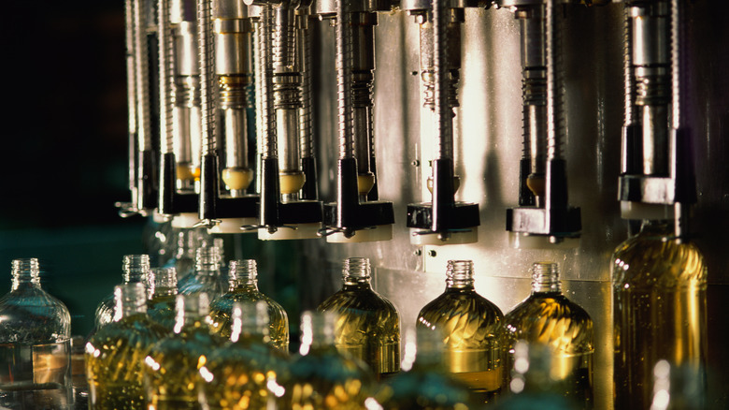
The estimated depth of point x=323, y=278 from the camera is 1.7 m.
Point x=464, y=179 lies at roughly 1.4 m from the camera.
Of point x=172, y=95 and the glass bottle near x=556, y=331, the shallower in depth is the glass bottle near x=556, y=331.
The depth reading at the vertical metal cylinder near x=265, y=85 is 1.4 m.
